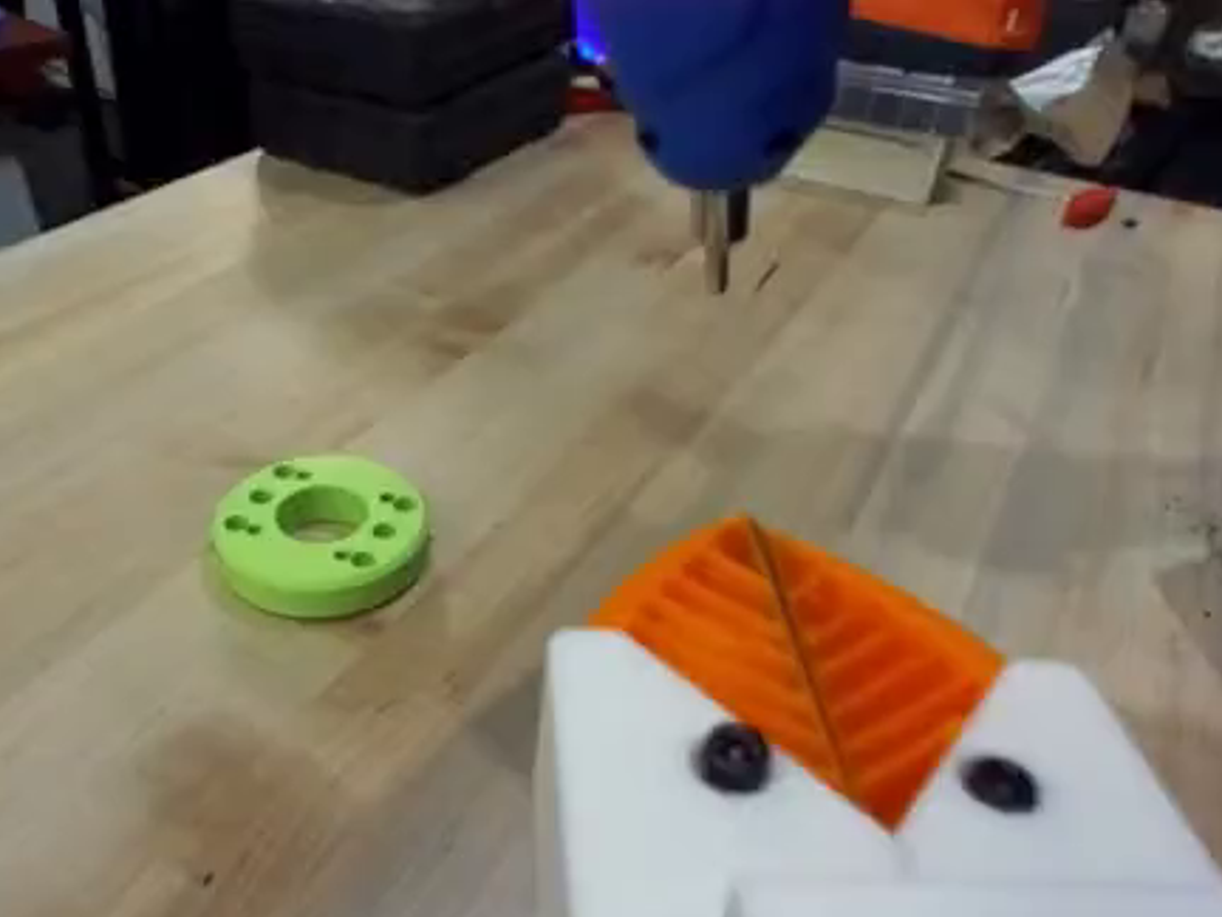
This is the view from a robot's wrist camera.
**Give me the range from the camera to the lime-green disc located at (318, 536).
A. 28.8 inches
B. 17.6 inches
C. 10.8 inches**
B

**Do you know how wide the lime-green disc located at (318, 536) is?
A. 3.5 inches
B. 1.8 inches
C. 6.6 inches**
A

